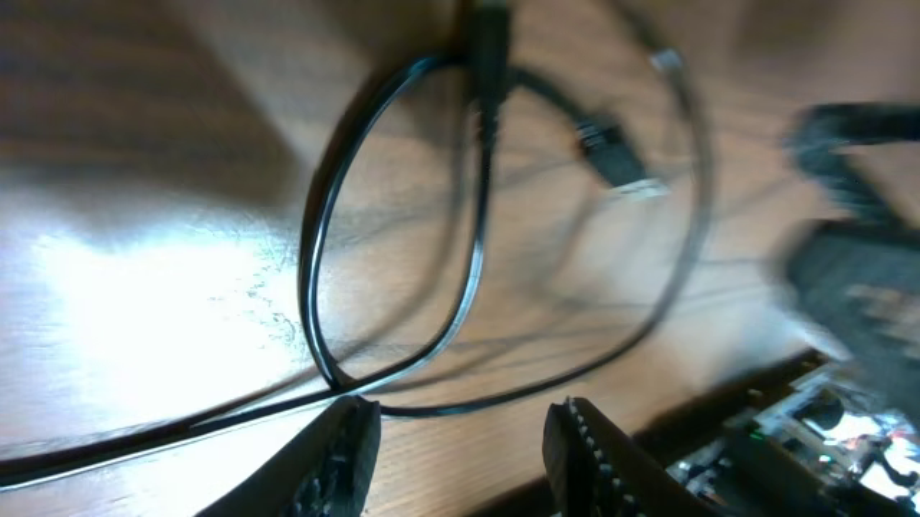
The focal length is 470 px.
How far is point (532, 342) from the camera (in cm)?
19.0
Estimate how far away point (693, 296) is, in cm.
24.9
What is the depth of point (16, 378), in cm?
9.6
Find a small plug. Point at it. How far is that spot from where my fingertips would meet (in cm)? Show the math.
Where the fingertips would meet: pixel (458, 424), depth ~ 9.5 cm
Small plug: pixel (608, 150), depth ~ 14.3 cm
Forward = object depth - fingertip depth = 14.3 - 9.5 = 4.8 cm
Right of the fingertips ~ 4.6 cm
Down from the fingertips ~ -6.7 cm
Total distance = sqrt(forward**2 + right**2 + down**2) = sqrt(4.8**2 + 4.6**2 + (-6.7)**2) = 9.4 cm
